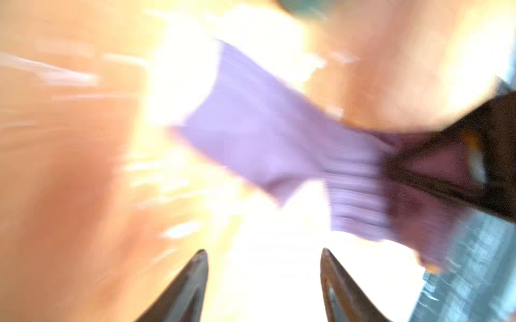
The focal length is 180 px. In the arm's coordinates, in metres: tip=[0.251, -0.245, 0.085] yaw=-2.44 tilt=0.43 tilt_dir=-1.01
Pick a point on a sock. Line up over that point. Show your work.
Sock: pixel (265, 125)
Where the gripper would land: (255, 213)
Gap right in the image ≈ 0.009 m
Gap up in the image ≈ 0.072 m
Image right, in the arm's axes = (cos(yaw), sin(yaw)) = (cos(-2.44), sin(-2.44)) = (-0.764, -0.645)
Image up, in the arm's axes = (-sin(yaw), cos(yaw)) = (0.645, -0.764)
Move = gap right · image right + gap up · image up = 0.009 · (-0.764, -0.645) + 0.072 · (0.645, -0.764) = (0.040, -0.061) m
New position = tip + move = (0.251, -0.245) + (0.040, -0.061) = (0.291, -0.306) m
Distance to move = √(0.040² + (-0.061)²) = 0.073 m
Lined up before the move (within 0.02 m)? 0.073 ≥ 0.02, so no
